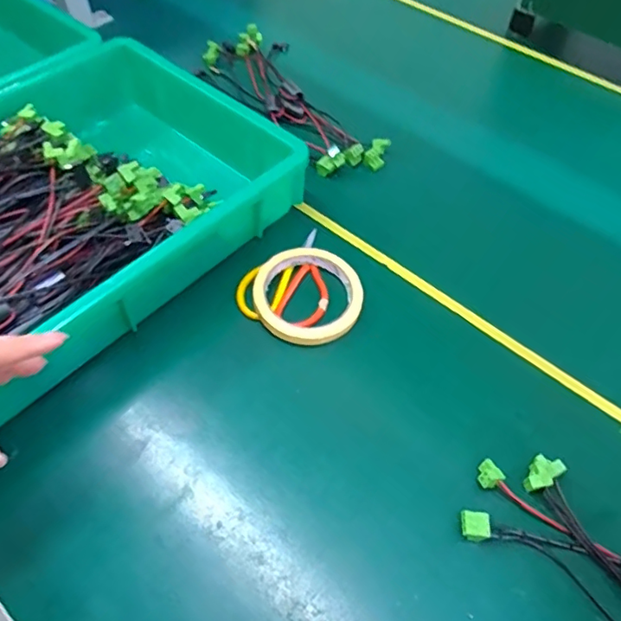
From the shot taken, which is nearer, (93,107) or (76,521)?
(76,521)

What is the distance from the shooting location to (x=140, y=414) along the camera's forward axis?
433 mm

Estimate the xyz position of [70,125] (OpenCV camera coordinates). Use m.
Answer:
(-0.279, -0.215, 0.632)

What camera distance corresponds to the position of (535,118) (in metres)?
0.808

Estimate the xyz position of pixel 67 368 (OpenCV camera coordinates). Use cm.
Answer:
(-19.5, 4.7, 43.6)

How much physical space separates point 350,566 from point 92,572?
0.173 m

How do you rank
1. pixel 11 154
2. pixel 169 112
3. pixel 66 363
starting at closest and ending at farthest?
pixel 66 363 < pixel 11 154 < pixel 169 112

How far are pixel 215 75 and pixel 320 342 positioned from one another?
17.37 inches

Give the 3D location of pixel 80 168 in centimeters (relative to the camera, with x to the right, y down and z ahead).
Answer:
(-19.3, -11.9, 45.4)

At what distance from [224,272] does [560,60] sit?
2.026 ft

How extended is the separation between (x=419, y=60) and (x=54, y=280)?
85.8 cm

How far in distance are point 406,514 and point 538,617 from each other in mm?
101

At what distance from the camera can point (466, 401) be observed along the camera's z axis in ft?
1.440

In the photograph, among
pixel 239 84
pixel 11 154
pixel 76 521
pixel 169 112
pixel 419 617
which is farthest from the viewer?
pixel 239 84

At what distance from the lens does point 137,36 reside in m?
0.872

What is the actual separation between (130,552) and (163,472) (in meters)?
0.057

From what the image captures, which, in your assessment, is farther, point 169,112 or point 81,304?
point 169,112

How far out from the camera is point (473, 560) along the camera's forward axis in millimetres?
365

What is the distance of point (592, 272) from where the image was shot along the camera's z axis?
2.458 ft

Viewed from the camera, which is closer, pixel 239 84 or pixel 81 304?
pixel 81 304

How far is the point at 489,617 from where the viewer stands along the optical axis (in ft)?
1.143

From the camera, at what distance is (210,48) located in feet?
2.362

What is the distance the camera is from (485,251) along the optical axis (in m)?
0.807
